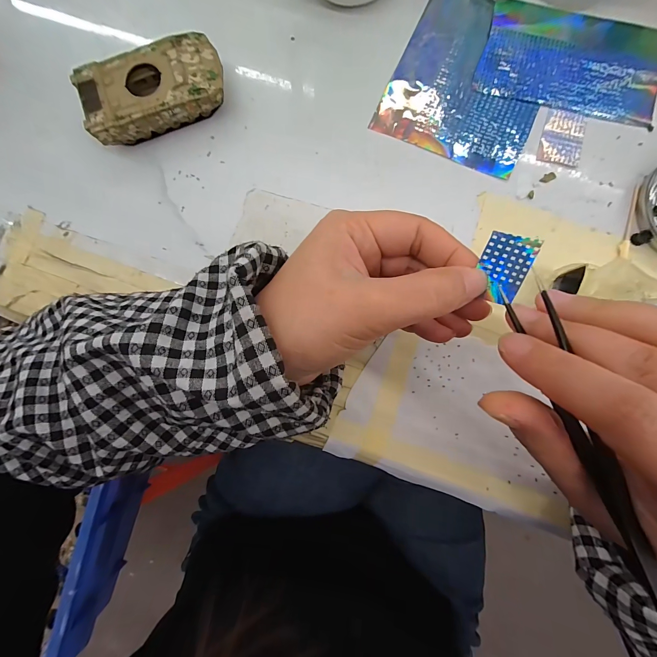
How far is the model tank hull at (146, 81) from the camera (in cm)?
21.5
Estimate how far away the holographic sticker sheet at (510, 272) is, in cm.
13.2
